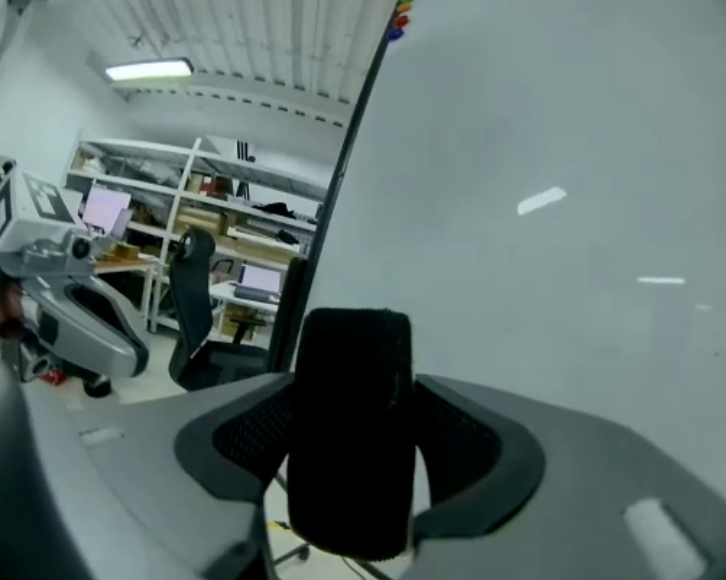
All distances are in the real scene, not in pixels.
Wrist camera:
Q1. How far off is point <556, 346> from point <530, 107>?
A1. ~0.20 m

Q2. At which pixel can you see a black felt eraser, and how far away, in meters?
A2. <355, 430>, 0.09 m

Q3. how far between point <249, 84> and point <242, 96>
A3. Best guess: 0.20 m.

